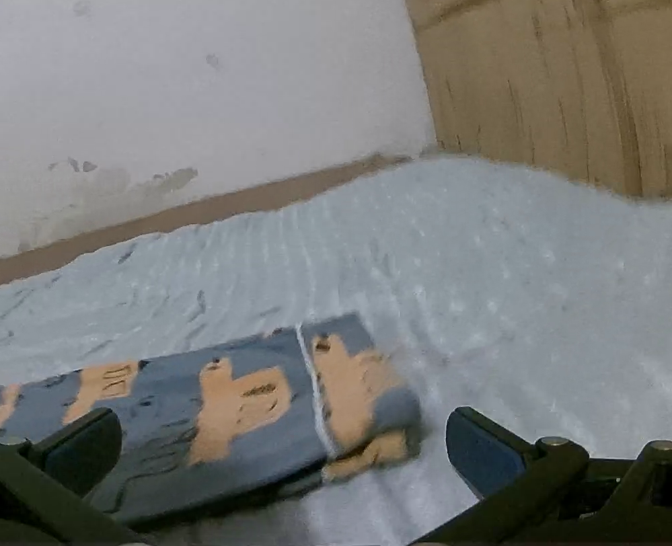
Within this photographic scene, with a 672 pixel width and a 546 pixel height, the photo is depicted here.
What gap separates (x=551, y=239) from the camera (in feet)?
1.03

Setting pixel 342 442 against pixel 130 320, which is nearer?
pixel 342 442

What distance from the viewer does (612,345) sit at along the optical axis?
18.6 cm

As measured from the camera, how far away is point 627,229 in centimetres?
27.9

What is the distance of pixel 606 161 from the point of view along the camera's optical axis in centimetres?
64.1

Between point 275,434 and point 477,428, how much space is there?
0.09 m

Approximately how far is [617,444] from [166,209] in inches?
58.36

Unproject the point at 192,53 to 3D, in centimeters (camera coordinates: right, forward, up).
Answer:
(-42.1, 137.6, 66.9)

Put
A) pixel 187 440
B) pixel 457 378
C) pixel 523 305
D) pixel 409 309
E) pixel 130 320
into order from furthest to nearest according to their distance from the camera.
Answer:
pixel 130 320, pixel 409 309, pixel 523 305, pixel 457 378, pixel 187 440

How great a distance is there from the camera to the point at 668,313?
182 mm

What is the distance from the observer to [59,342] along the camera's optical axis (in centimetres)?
37.3

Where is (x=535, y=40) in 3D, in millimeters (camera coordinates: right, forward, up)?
(340, 734, 387)

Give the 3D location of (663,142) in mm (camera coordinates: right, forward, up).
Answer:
(395, 495, 156)

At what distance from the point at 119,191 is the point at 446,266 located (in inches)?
54.93

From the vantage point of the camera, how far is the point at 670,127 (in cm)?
47.4

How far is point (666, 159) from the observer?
1.640 ft

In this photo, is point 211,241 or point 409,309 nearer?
point 409,309

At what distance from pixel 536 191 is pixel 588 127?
307 mm

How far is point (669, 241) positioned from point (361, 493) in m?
0.21

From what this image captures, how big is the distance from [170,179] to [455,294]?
1365mm

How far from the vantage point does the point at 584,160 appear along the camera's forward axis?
702mm

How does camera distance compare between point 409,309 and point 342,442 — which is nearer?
point 342,442

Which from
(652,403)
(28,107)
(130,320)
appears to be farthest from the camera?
(28,107)
